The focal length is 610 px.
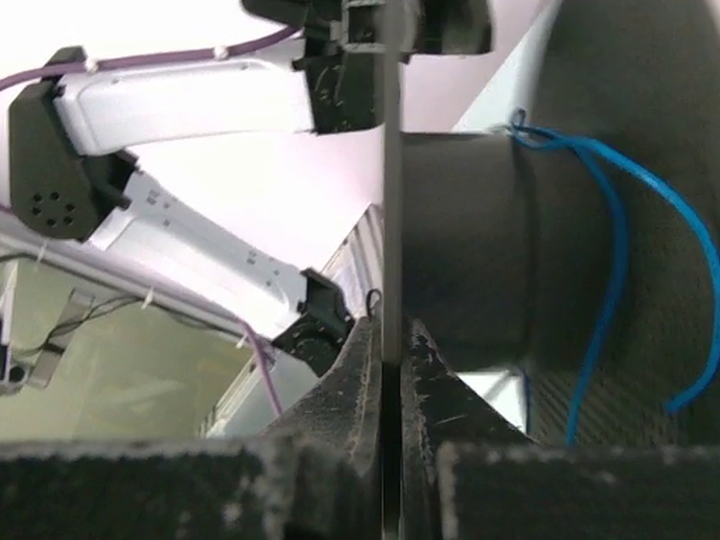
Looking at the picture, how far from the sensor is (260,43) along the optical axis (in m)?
0.445

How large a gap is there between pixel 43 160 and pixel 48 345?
60.7 cm

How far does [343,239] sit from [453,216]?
80.8 cm

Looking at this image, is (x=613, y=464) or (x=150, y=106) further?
(x=150, y=106)

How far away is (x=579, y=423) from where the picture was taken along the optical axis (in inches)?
7.33

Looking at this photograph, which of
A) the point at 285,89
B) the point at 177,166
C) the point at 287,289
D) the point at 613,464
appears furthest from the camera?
the point at 177,166

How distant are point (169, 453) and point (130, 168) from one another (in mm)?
532

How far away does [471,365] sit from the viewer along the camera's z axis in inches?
6.92

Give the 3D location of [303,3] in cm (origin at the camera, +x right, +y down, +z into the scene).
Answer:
(-3.7, -17.6, 39.8)

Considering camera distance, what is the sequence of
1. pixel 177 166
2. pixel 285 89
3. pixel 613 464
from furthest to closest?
1. pixel 177 166
2. pixel 285 89
3. pixel 613 464

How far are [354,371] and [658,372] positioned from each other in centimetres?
9.1

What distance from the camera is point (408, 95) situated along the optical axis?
0.841m

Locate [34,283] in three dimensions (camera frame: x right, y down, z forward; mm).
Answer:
(-474, 19, 917)

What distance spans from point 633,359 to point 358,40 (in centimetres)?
23.1

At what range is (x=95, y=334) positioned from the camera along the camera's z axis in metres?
1.017

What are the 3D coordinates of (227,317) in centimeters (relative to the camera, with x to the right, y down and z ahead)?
(-21.4, 7.6, 100.6)

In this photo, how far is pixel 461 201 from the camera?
0.550 feet

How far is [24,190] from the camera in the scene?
18.46 inches

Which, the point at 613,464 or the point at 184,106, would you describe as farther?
the point at 184,106

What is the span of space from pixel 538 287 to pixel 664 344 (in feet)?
0.115

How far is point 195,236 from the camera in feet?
1.792

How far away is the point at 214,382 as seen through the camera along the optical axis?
3.726 ft

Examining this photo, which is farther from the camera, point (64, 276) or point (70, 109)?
point (64, 276)
